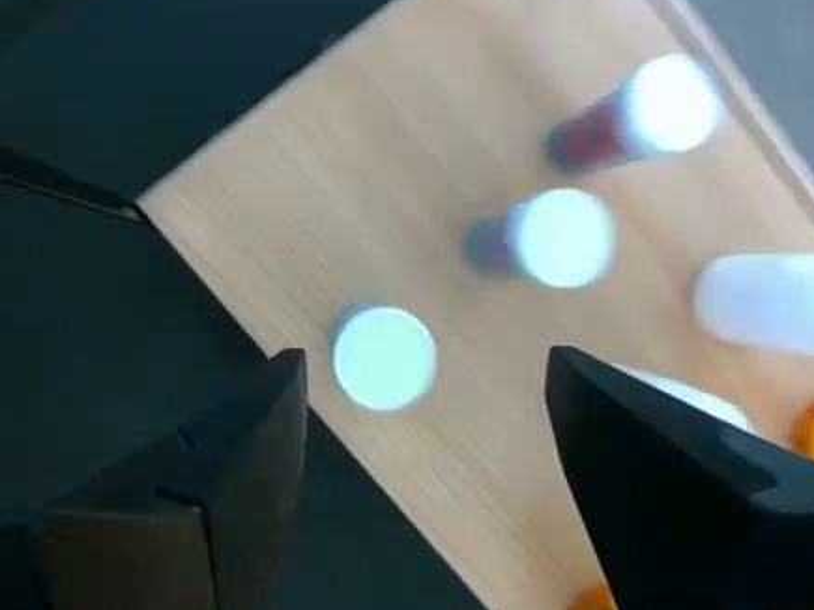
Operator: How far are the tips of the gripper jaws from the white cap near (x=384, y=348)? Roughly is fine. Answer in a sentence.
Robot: The white cap near (x=384, y=348) is located 5 centimeters from the end effector's fingertips.
